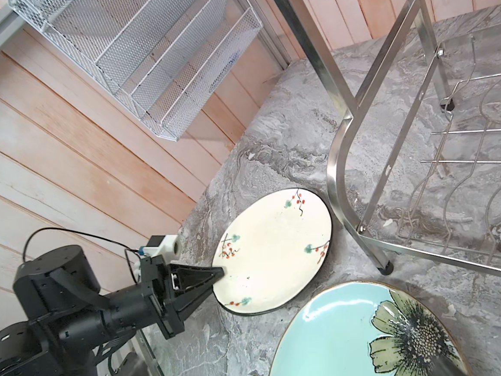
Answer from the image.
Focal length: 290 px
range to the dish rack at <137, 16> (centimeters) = 54
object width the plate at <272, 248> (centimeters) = 20
